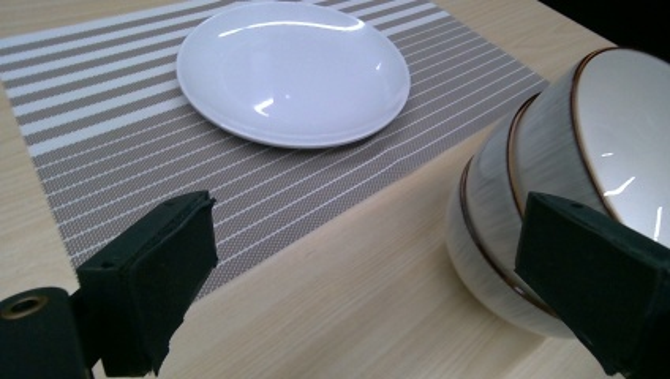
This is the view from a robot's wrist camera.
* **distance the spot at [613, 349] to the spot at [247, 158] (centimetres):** 22.8
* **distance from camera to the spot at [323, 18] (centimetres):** 35.4
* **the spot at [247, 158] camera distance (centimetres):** 25.4
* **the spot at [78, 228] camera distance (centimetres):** 20.7
